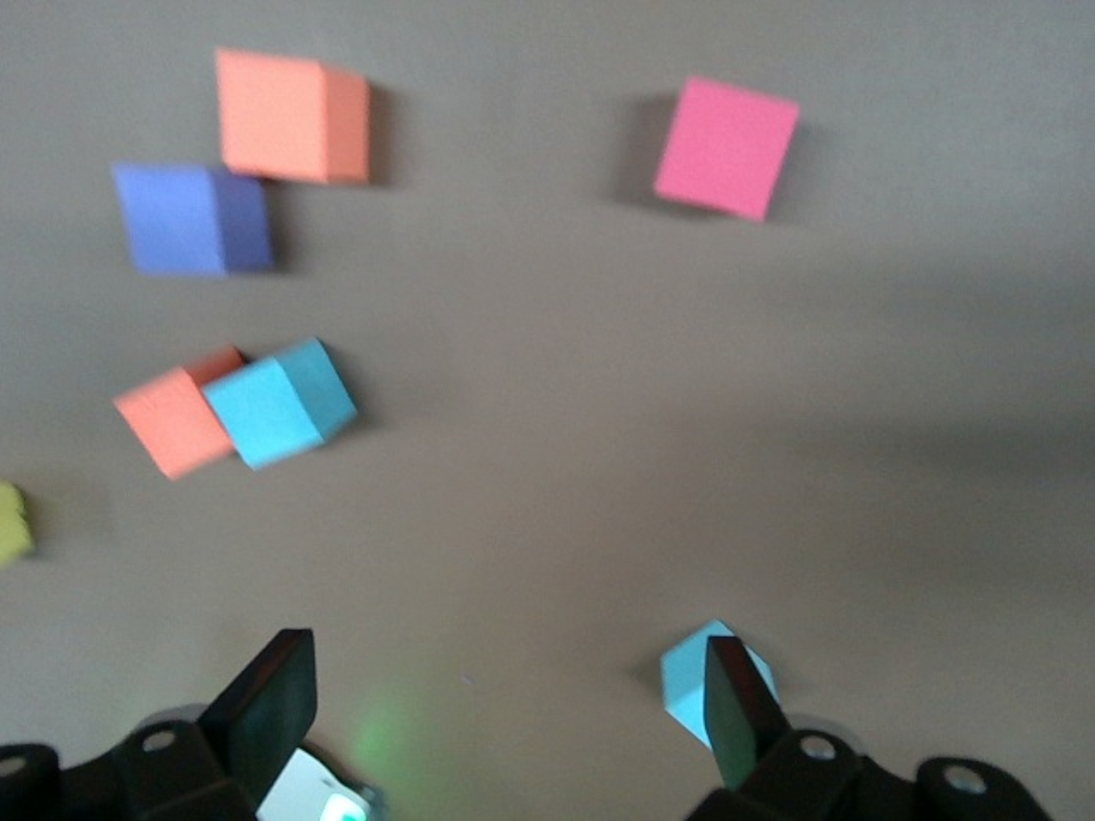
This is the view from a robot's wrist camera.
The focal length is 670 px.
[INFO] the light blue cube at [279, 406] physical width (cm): 8.1
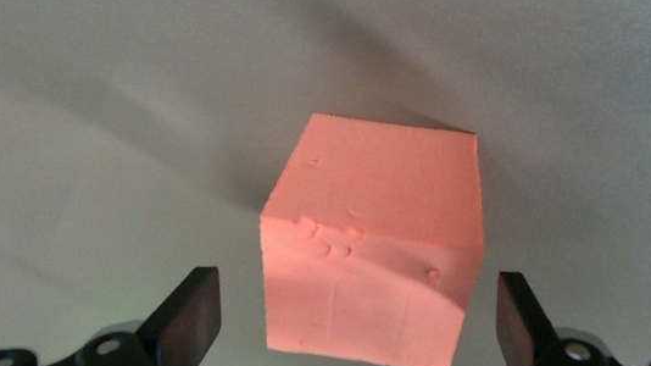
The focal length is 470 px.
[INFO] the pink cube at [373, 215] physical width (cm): 6.2
